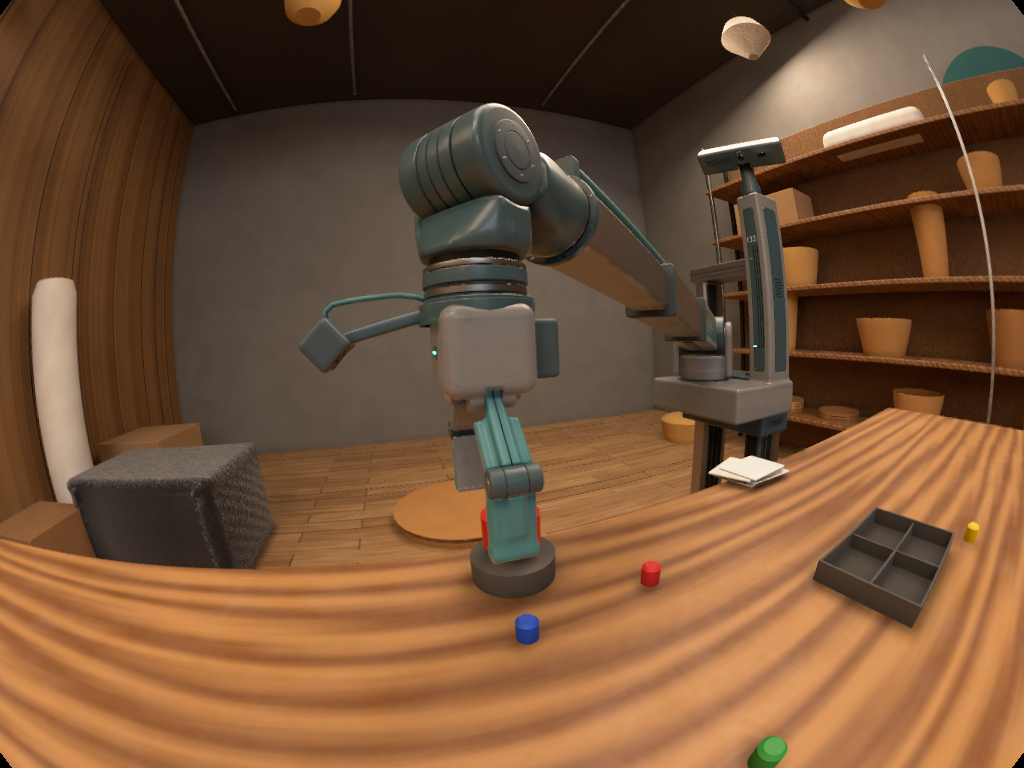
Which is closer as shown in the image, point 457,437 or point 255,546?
point 457,437

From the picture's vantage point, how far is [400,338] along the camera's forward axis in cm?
391.2

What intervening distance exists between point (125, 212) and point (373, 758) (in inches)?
169.41

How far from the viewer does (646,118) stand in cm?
414.9

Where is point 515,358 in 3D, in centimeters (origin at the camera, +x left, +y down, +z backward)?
(-0.2, -1.3, -19.8)

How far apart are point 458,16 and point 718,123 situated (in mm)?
2911

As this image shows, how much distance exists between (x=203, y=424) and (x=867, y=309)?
6407 mm

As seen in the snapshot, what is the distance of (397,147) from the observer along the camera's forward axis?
3.65 metres

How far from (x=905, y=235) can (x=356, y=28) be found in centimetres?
484.6

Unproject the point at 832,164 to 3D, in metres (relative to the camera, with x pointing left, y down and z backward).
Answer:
(-2.444, -1.674, -1.813)

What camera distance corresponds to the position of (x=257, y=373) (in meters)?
3.45

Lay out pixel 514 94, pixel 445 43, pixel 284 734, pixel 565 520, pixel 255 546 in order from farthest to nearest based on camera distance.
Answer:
pixel 514 94 → pixel 445 43 → pixel 565 520 → pixel 255 546 → pixel 284 734

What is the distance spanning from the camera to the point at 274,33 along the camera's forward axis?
6.261 feet

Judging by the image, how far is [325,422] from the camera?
3740 millimetres

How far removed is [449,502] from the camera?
2.25 m

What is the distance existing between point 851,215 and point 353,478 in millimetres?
4240

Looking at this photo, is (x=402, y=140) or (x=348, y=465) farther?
(x=402, y=140)

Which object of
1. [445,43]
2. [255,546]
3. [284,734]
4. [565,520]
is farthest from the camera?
[445,43]

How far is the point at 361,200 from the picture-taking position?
3.61 meters

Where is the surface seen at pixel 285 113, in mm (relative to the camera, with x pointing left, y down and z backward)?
(2701, -3226, -3152)

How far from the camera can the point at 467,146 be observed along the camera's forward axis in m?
0.17

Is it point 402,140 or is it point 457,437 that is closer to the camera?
point 457,437

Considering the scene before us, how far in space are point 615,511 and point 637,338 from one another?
3197 millimetres
